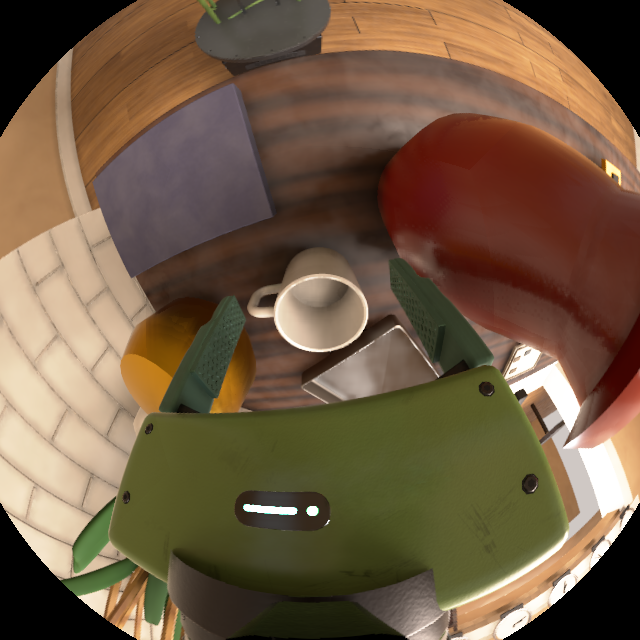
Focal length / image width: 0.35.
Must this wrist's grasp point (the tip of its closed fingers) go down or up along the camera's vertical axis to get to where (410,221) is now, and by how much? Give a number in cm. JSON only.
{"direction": "up", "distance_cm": 4.4}

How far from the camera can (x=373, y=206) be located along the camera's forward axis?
0.773ft

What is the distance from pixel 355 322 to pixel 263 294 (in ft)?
0.380

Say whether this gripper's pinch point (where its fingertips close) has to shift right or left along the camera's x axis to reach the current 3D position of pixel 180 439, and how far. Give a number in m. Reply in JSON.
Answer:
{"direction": "left", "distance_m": 0.032}

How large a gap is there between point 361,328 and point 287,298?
0.101m

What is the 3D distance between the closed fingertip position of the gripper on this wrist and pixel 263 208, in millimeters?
130

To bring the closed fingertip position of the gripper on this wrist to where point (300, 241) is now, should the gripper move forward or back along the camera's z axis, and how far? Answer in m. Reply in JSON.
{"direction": "forward", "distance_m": 0.116}

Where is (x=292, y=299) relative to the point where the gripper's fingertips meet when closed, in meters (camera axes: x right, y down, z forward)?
(-0.031, -0.008, 0.144)

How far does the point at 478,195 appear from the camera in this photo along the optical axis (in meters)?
0.072

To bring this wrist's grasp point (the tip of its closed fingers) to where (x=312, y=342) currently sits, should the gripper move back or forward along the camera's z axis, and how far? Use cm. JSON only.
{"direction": "forward", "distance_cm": 10.6}

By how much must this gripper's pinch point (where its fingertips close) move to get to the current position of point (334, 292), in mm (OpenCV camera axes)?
(25, -18, 153)

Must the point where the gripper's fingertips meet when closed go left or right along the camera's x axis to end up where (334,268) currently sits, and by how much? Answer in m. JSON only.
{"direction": "right", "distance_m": 0.019}

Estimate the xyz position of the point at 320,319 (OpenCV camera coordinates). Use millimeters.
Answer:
(1, -1, 287)

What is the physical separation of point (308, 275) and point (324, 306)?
0.122 meters

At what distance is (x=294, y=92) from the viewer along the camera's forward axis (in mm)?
150

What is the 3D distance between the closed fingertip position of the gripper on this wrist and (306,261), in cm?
9.0

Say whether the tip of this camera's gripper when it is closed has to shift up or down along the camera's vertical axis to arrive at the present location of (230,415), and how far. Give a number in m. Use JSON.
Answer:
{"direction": "down", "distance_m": 0.044}

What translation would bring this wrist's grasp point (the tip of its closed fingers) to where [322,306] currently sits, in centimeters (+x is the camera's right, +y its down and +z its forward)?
(0.9, 0.0, 16.5)

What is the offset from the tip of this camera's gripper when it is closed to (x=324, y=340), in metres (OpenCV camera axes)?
(0.011, 0.043, 0.110)

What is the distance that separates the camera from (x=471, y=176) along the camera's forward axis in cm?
7.2
